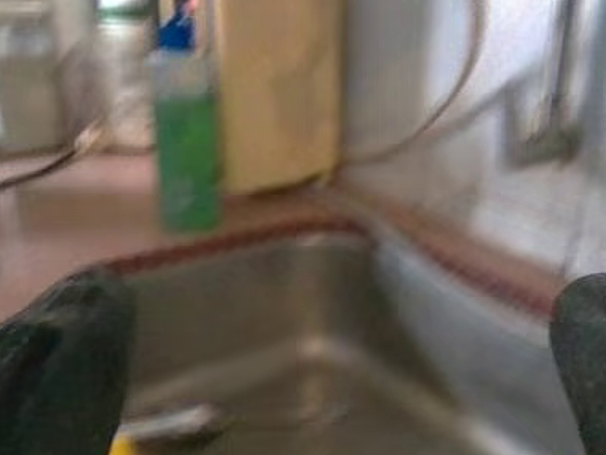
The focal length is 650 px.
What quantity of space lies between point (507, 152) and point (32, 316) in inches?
19.23

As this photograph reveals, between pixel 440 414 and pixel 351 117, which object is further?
pixel 351 117

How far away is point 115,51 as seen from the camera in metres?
0.901

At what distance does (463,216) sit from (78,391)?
2.041ft

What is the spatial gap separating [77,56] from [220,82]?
41.0cm

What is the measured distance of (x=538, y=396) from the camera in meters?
0.512

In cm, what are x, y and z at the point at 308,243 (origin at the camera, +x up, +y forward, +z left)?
(-1.7, 67.1, -0.6)

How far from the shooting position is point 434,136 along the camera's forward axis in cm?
67.9

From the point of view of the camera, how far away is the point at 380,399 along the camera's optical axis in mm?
643

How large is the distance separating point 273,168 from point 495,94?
0.246m

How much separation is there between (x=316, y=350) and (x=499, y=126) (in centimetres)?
29.5

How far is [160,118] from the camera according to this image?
0.611 meters

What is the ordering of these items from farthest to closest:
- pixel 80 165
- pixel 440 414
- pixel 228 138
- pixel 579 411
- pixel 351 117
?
1. pixel 80 165
2. pixel 351 117
3. pixel 228 138
4. pixel 440 414
5. pixel 579 411

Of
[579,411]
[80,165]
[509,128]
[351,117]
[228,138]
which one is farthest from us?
[80,165]

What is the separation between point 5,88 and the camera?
890mm

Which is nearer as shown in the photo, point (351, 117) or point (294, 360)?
point (294, 360)

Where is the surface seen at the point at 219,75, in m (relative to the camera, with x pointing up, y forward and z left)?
(0.151, 0.657, 0.084)

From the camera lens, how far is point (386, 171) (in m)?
0.751

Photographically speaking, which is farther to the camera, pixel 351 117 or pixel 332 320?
pixel 351 117

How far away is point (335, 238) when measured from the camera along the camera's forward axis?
0.671m

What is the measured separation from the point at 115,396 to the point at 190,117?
0.537 metres

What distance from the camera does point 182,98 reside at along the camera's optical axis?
600mm

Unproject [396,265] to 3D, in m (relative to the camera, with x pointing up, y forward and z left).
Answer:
(-0.038, 0.627, -0.091)
